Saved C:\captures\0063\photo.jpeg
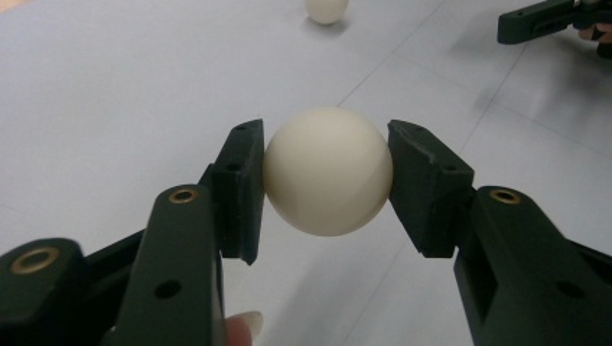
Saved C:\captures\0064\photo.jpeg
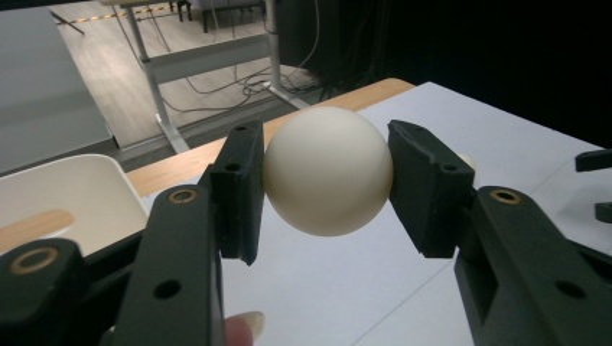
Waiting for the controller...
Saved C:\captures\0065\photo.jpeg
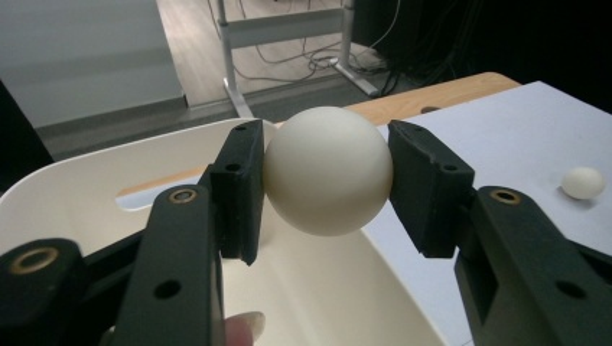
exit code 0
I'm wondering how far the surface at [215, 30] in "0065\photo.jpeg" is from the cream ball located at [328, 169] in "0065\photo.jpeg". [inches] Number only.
117.3

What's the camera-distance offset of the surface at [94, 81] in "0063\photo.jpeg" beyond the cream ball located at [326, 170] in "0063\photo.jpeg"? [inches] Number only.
5.6

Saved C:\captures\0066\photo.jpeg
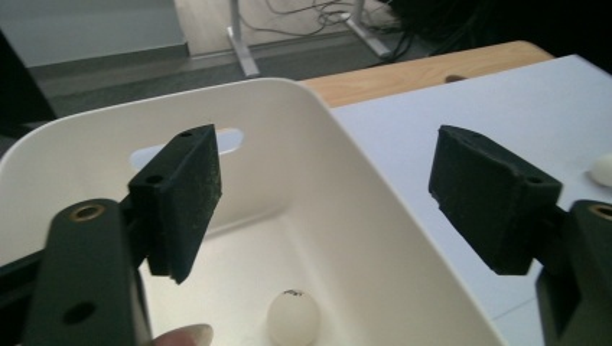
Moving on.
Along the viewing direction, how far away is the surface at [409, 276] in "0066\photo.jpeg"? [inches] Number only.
6.5

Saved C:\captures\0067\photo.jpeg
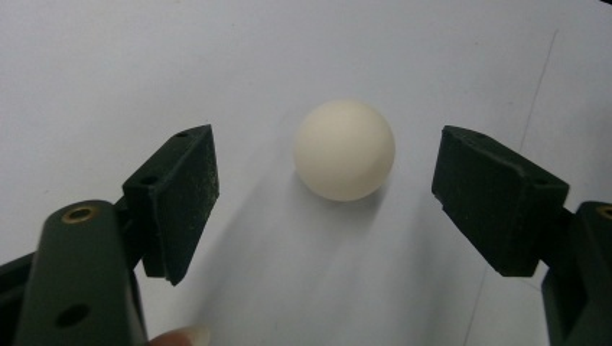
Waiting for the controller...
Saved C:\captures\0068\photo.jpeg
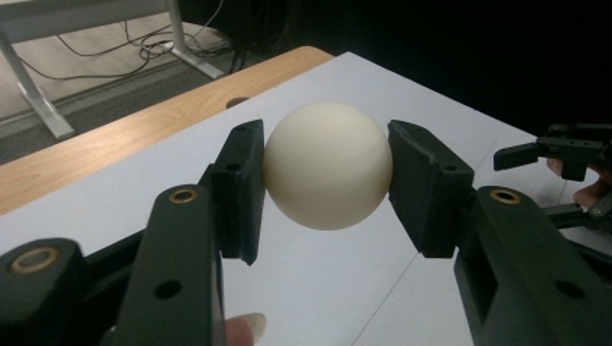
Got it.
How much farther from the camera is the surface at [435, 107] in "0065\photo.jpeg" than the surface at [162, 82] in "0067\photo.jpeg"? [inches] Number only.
16.8

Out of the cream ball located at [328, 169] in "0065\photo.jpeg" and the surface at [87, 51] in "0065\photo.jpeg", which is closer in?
cream ball located at [328, 169] in "0065\photo.jpeg"

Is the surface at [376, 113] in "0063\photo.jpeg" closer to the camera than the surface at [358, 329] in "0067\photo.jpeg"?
no

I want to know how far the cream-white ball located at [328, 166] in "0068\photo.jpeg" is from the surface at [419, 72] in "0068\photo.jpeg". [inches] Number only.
49.3

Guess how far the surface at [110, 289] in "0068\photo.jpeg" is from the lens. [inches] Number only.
2.6

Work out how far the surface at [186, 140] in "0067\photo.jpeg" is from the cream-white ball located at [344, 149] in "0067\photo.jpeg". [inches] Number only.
2.0

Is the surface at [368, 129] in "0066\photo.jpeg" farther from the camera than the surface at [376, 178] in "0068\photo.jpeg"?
yes

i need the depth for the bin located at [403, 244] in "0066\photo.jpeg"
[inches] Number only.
6.4

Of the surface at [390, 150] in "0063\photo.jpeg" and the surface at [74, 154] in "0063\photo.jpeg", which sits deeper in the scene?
surface at [74, 154] in "0063\photo.jpeg"

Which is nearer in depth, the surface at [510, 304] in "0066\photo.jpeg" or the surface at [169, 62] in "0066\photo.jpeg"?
surface at [510, 304] in "0066\photo.jpeg"

